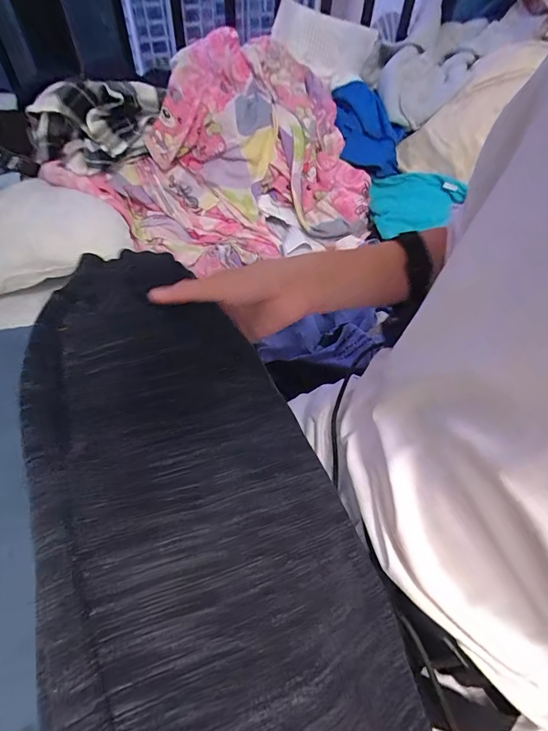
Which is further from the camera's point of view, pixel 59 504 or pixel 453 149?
pixel 453 149

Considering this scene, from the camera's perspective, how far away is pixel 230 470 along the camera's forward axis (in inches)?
11.05

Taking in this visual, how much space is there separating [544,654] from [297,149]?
2.478 ft

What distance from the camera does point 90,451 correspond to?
26.2cm

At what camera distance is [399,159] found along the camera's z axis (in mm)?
751

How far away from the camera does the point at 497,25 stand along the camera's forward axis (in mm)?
791

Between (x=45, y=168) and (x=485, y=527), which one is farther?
(x=45, y=168)

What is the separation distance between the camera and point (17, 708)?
0.749 feet

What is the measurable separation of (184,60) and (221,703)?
0.909 meters

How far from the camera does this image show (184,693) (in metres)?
0.211

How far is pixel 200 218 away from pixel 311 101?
32.7 centimetres

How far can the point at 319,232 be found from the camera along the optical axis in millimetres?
709

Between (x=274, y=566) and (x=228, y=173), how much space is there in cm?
67.4

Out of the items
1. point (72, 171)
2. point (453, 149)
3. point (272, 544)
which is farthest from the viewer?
point (453, 149)

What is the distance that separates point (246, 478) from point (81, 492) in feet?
0.353

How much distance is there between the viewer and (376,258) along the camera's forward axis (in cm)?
39.3

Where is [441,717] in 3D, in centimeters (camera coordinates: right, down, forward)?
(12.8, 26.9, 29.6)

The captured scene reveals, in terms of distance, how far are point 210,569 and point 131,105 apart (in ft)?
2.308

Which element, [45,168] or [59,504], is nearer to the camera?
[59,504]

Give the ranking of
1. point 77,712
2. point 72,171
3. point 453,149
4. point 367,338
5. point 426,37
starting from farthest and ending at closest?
point 426,37 > point 453,149 > point 72,171 > point 367,338 > point 77,712

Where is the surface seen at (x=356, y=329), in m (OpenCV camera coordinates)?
(0.120, -0.052, 0.561)

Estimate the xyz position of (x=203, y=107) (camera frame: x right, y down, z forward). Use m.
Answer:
(-0.128, -0.472, 0.708)

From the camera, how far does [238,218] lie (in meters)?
0.706
